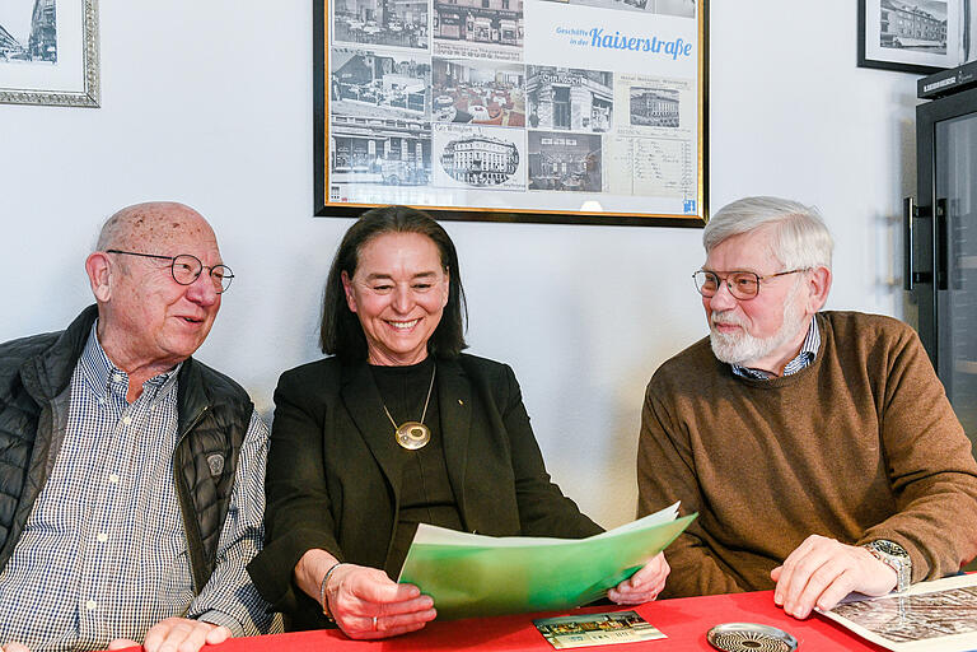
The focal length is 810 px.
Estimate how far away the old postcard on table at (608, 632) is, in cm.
107.7
